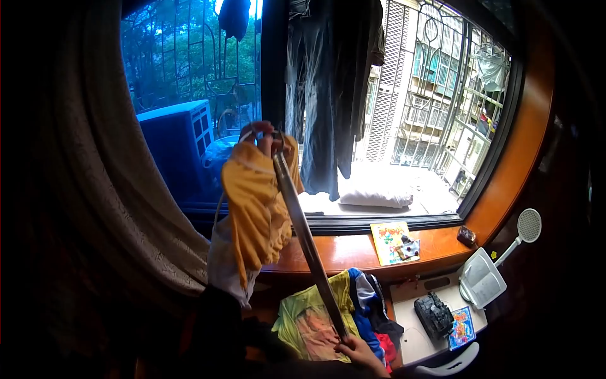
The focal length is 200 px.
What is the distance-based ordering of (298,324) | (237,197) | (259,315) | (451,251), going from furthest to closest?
(451,251), (259,315), (298,324), (237,197)

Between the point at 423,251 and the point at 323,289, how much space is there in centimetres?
69.3

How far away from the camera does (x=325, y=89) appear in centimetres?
65.7

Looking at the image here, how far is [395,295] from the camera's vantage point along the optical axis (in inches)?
30.15

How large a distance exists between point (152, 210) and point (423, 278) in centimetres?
118.6

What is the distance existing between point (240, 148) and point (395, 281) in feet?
3.060

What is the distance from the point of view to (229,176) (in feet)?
0.641

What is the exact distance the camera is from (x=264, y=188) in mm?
273

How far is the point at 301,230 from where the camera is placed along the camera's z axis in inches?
13.15

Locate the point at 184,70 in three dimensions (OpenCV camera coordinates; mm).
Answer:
(-3578, -3659, 3991)

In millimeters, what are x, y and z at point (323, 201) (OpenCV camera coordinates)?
(89, 32, 1009)

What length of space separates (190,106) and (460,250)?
1.616m

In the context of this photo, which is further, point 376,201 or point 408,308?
point 376,201

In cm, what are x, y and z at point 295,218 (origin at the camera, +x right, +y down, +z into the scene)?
(-1.9, 4.0, 32.9)

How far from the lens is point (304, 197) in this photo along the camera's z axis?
0.990 meters

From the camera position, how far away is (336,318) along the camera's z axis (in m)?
0.366

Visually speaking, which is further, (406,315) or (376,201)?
(376,201)

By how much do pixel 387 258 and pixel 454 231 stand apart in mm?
521

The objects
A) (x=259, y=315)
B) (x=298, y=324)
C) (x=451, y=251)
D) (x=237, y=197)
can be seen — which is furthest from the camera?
(x=451, y=251)

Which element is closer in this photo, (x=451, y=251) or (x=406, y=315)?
(x=406, y=315)

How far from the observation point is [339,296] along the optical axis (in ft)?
2.095

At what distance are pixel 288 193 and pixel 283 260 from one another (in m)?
0.514

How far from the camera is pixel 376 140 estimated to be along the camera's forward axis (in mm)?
8198
